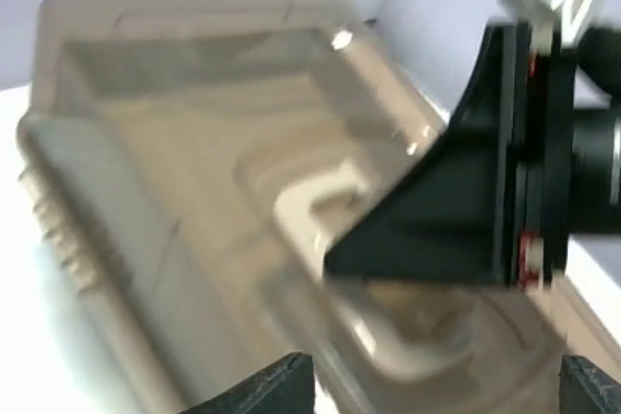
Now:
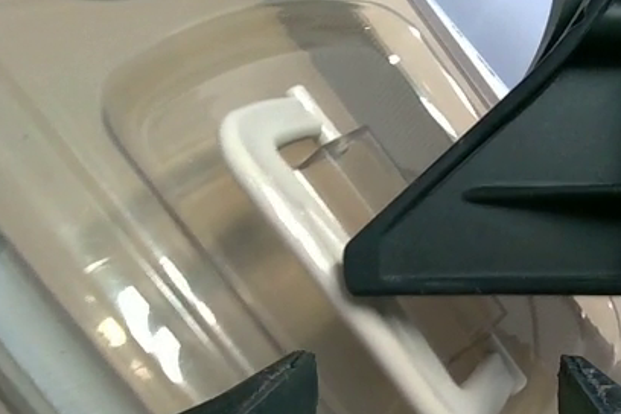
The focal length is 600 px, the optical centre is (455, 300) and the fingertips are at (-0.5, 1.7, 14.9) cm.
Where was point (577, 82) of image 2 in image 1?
[455, 159]
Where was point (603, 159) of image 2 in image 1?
[469, 203]
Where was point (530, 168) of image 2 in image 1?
[426, 212]
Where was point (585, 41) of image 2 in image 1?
[449, 137]
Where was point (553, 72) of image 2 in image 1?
[438, 153]
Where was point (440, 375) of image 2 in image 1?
[392, 339]
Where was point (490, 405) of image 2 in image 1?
[433, 363]
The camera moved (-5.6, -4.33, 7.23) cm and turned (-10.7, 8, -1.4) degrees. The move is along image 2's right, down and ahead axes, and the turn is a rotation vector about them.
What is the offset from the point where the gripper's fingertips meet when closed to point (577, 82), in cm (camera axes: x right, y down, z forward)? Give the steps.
In image 1: (455, 159)
Lens distortion: small
Without the rotation = (455, 159) rotated by (10.7, -8, 1.4) degrees = (373, 31)
Parallax in x = 373 - 577 = -204 px
Pixels from centre = 373 - 455 = -82 px
Depth = (focal length * move right - pixels from centre * move ahead) / parallax = (600 * (-5.6) - (-82) * 7.23) / (-204) = (-3360 - (-592.86)) / (-204) = -2767.14 / (-204) = 13.6 cm
Right of the camera = (x - centre x) * depth / focal length = (577 - 455) * 13.6 / 600 = 2.8 cm
Down from the camera = (y - centre y) * depth / focal length = (82 - 300) * 13.6 / 600 = -4.9 cm
From the fingertips = (right, down, depth) - fingertips = (2.8, -4.9, 13.6) - (-0.5, 1.7, 14.9) = (3.3, -6.6, -1.3) cm
Is that point where the fingertips would close? no
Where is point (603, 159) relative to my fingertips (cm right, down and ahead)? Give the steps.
In image 1: (469, 203)
Lens distortion: small
Without the rotation = (469, 203) rotated by (10.7, -8, 1.4) degrees = (387, 81)
Parallax in x = 387 - 603 = -216 px
Pixels from centre = 387 - 455 = -68 px
Depth = (focal length * move right - pixels from centre * move ahead) / parallax = (600 * (-5.6) - (-68) * 7.23) / (-216) = (-3360 - (-491.64)) / (-216) = -2868.36 / (-216) = 13.3 cm
Right of the camera = (x - centre x) * depth / focal length = (603 - 455) * 13.3 / 600 = 3.3 cm
Down from the camera = (y - centre y) * depth / focal length = (159 - 300) * 13.3 / 600 = -3.1 cm
From the fingertips = (right, down, depth) - fingertips = (3.3, -3.1, 13.3) - (-0.5, 1.7, 14.9) = (3.8, -4.8, -1.6) cm
Is that point where the fingertips would close? no
